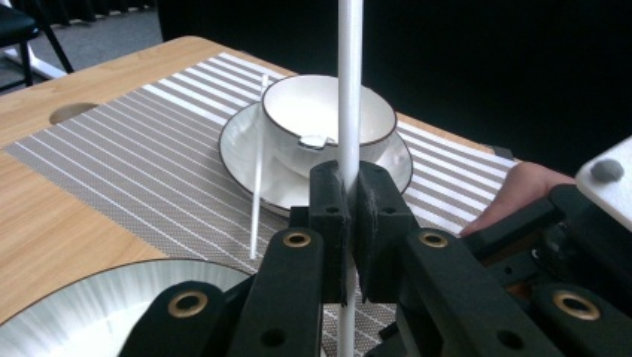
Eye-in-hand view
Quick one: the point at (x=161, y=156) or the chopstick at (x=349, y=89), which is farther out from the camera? The point at (x=161, y=156)
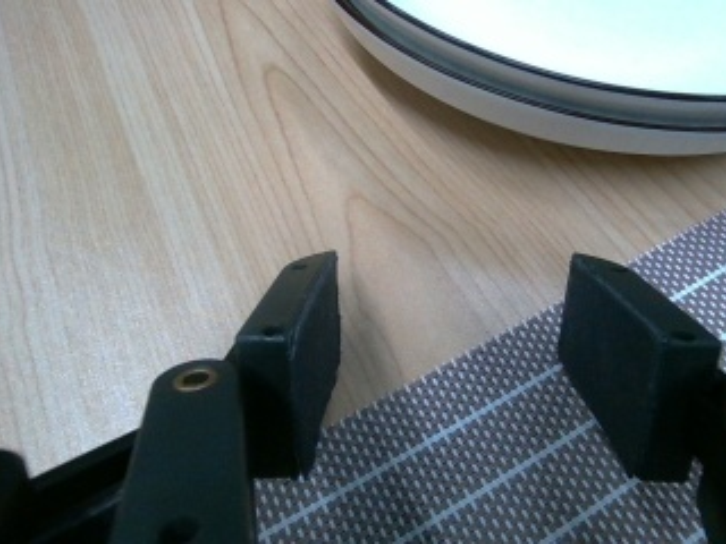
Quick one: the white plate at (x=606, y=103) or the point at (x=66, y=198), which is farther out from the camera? The point at (x=66, y=198)
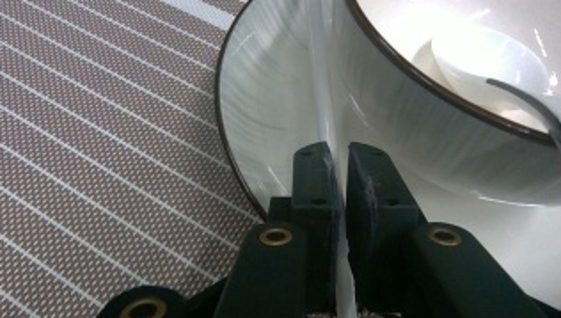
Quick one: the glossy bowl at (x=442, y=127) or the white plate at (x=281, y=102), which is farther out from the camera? The white plate
